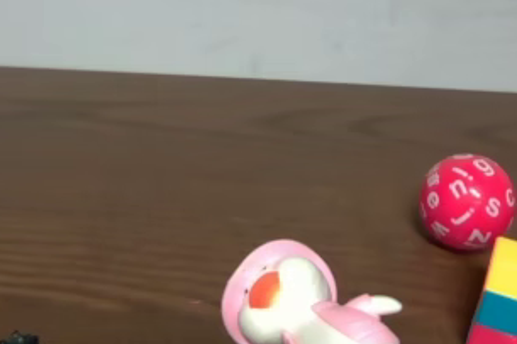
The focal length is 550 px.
1. Quick one: is the red toy under 100 millimetres wide? Reply YES or NO.
YES
